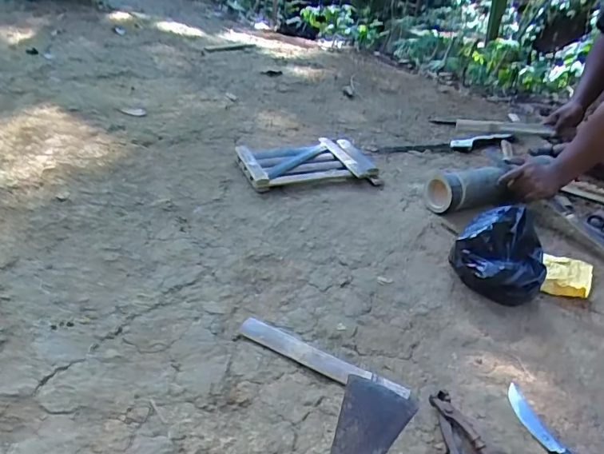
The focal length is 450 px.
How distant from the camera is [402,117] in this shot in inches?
67.19

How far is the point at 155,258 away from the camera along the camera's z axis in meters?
0.87

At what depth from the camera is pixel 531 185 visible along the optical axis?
1.11 m

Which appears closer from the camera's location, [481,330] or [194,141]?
[481,330]

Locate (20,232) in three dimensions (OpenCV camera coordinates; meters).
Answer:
(-0.574, 0.012, 0.921)

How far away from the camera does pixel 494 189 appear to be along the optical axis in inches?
43.38

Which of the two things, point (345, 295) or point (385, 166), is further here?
point (385, 166)

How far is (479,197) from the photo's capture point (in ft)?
3.64

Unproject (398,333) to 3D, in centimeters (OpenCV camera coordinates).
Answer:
(16.2, 17.9, 76.0)

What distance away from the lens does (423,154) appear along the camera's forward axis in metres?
1.43

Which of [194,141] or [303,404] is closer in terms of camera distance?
[303,404]

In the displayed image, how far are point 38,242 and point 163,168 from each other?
0.37 m

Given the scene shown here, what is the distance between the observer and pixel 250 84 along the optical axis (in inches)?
79.51

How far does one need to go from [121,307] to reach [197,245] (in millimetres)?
206

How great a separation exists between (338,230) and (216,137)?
0.61 metres

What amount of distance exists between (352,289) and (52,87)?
4.724 feet

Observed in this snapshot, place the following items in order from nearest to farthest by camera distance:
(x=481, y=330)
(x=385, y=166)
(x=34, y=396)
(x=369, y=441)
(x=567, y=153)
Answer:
(x=369, y=441), (x=34, y=396), (x=481, y=330), (x=567, y=153), (x=385, y=166)

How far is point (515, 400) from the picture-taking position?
2.197 ft

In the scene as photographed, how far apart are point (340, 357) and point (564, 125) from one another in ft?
3.50

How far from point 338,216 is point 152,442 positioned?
0.62 m

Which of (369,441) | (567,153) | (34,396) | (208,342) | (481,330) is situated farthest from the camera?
(567,153)

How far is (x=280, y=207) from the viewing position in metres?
1.07

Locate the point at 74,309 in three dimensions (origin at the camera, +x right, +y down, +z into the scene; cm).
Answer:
(-37.7, 13.7, 74.9)
